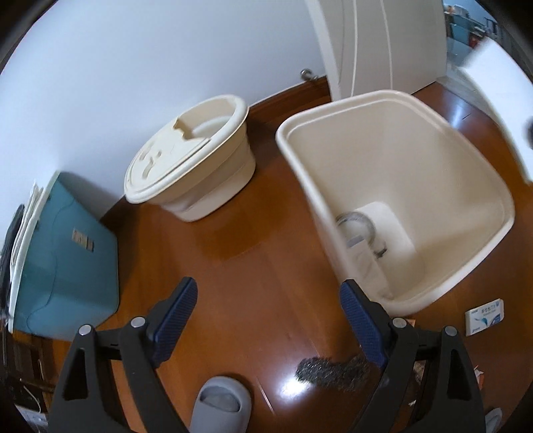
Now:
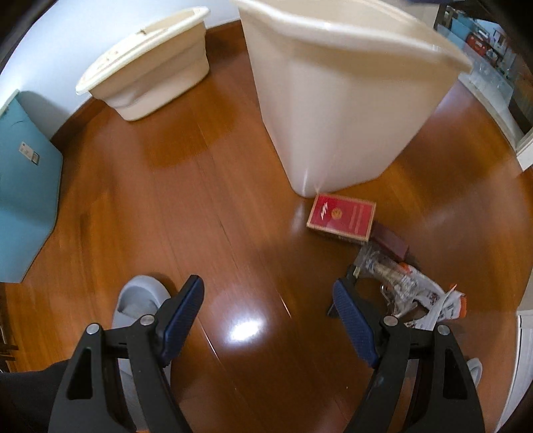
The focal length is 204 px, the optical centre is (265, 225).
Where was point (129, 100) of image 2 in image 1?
[184, 206]
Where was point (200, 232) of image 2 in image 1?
[271, 345]
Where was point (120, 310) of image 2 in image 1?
[201, 399]
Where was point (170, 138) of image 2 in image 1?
[232, 250]
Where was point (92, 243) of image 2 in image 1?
hidden
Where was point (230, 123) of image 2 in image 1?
[288, 239]
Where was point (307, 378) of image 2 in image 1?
out of view
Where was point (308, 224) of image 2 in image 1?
hidden
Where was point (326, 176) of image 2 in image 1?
hidden
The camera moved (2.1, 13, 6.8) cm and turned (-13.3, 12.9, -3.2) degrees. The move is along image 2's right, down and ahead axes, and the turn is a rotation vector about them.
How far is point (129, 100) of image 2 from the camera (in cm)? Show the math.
Same point in image 1: (184, 206)
Lens distortion: too large to triangulate
Estimated depth ≈ 33.3 cm
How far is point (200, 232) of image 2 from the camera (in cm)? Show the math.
Same point in image 1: (271, 345)
Lens distortion: too large to triangulate
Estimated depth ≈ 30.6 cm
